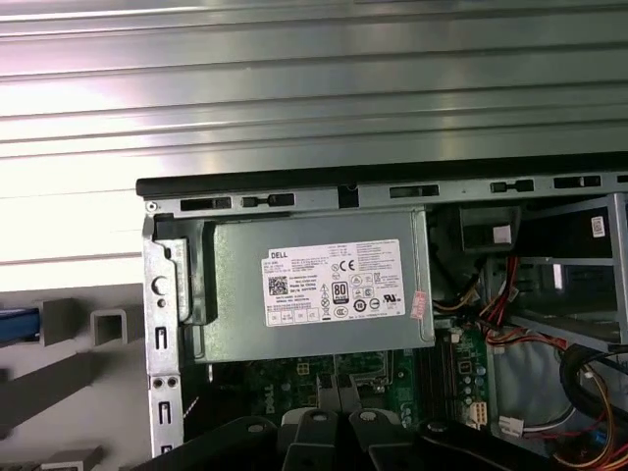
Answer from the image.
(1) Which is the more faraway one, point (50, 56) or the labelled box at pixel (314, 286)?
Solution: Point (50, 56)
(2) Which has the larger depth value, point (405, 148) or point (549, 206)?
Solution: Point (405, 148)
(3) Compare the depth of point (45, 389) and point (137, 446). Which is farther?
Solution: Point (137, 446)
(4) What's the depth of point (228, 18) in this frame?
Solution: 38.3 cm
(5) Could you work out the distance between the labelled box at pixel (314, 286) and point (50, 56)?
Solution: 36.9 cm
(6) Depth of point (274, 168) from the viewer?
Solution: 37.7 cm
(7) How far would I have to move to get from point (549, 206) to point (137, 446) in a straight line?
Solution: 40.4 cm
